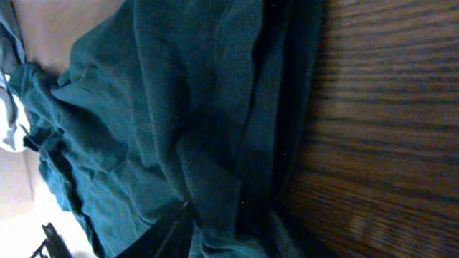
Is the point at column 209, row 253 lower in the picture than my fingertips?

yes

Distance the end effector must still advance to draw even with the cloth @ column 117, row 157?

8.8 centimetres

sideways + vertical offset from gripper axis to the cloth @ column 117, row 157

9.0 centimetres left / 2.8 centimetres down

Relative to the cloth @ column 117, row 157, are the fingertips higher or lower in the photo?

lower

